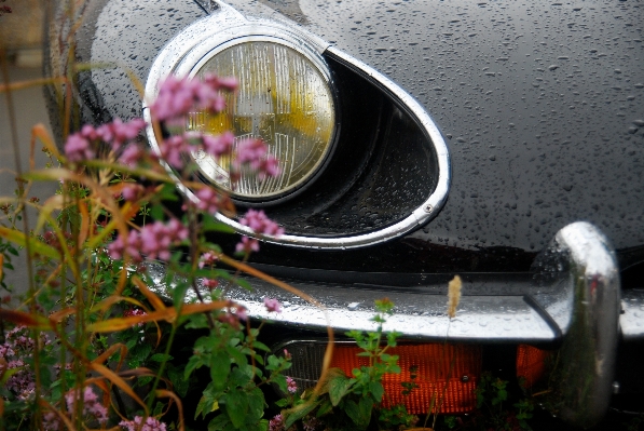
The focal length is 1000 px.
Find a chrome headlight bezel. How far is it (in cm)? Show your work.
Location: (314, 61)
Endpoints: (236, 37), (312, 182)
Apparent span = √((312 − 236)² + (182 − 37)²) = 164 px
Real span ≈ 17.9 cm
Depth = focal length × real span / apparent span = 1000 × 17.9 / 164 = 109.1 cm
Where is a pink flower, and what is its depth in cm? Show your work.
Location: (150, 241)
Endpoints: (108, 253), (187, 230)
Apparent span = √((187 − 108)² + (253 − 230)²) = 82 px
Real span ≈ 6.4 cm
Depth = focal length × real span / apparent span = 1000 × 6.4 / 82 = 78.0 cm
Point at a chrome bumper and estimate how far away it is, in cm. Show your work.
Location: (495, 313)
Endpoints: (159, 287), (642, 322)
Apparent span = √((642 − 159)² + (322 − 287)²) = 484 px
Real span ≈ 48.3 cm
Depth = focal length × real span / apparent span = 1000 × 48.3 / 484 = 99.8 cm
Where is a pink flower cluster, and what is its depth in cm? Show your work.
Location: (190, 96)
Endpoints: (150, 107), (236, 83)
Apparent span = √((236 − 150)² + (107 − 83)²) = 89 px
Real span ≈ 6.7 cm
Depth = focal length × real span / apparent span = 1000 × 6.7 / 89 = 75.3 cm
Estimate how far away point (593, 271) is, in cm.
95.9
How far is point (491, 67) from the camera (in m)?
1.13
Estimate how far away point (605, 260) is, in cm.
96.3
